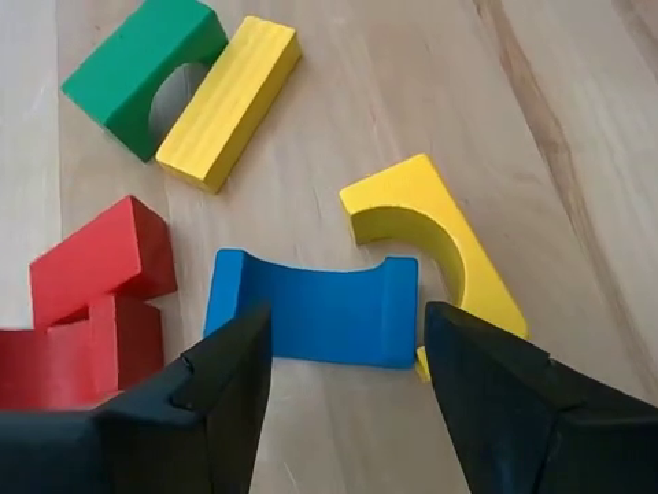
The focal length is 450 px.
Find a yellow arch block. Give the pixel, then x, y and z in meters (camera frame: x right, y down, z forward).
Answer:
[435,235], at (0.032, -0.004, 0.137)

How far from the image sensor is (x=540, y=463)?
2.48 inches

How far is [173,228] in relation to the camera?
0.17 meters

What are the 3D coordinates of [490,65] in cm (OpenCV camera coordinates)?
(6.2, -7.0, 17.4)

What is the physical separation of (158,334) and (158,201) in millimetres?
54

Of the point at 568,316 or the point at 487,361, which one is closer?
the point at 487,361

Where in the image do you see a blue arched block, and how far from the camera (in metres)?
(318,309), 0.141 metres

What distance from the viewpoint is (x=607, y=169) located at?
0.512ft

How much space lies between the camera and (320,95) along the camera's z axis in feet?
0.59

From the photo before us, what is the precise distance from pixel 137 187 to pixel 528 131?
15.2 centimetres

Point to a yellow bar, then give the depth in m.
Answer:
(230,102), 0.169 m

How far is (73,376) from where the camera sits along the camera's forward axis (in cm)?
14.4

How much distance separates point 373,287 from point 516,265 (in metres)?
0.05

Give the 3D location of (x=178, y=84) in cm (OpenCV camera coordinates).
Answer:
(-6.5, -7.1, 19.0)

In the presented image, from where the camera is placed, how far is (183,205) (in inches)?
6.78

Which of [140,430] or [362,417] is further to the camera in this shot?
[362,417]

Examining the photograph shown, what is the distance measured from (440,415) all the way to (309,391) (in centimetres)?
4.2

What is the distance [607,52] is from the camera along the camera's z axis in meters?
0.17

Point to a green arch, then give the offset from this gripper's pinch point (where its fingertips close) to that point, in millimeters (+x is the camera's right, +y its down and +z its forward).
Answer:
(140, 69), offset (-74, -85, 50)

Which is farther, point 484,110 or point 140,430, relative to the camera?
point 484,110

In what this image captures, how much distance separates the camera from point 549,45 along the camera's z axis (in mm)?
173
